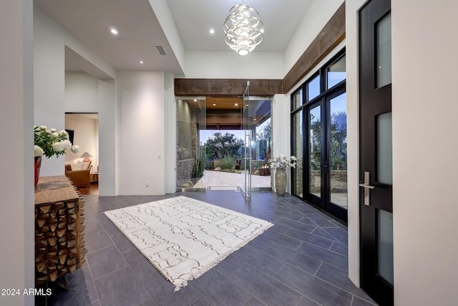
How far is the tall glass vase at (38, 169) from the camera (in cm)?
162.0
